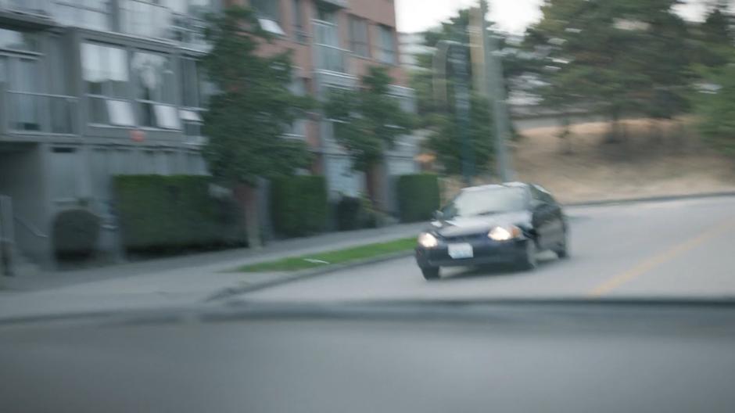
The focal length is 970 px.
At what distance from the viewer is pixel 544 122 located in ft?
232

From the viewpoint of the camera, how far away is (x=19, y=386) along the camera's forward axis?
8.80 feet

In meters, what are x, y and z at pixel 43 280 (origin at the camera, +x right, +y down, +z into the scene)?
(-6.45, 1.47, 19.39)

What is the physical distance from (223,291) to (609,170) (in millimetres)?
48530

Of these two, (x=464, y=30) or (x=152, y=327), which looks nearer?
(x=152, y=327)

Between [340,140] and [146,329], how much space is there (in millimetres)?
28088

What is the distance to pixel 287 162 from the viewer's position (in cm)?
2316

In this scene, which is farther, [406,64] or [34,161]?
[406,64]

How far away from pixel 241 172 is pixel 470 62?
42.5 meters

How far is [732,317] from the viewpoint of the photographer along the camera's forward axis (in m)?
2.23

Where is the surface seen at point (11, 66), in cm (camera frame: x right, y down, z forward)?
(-821, -323, 2245)

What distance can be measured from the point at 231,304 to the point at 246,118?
19.8 meters

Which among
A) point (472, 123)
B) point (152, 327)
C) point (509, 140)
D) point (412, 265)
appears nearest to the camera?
point (152, 327)

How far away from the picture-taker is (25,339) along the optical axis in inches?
122

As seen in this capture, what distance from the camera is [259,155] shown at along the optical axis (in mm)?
23000

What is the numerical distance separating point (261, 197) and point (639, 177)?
34140 millimetres

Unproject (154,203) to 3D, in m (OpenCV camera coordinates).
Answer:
(-5.31, -0.07, 24.27)

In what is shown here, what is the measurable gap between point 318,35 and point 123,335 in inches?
1342

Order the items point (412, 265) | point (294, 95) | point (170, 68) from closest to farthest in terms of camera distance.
1. point (412, 265)
2. point (294, 95)
3. point (170, 68)

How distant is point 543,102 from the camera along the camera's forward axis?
59.6 metres

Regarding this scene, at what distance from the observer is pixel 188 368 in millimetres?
2613

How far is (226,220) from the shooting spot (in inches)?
1056

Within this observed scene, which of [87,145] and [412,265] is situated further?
[87,145]
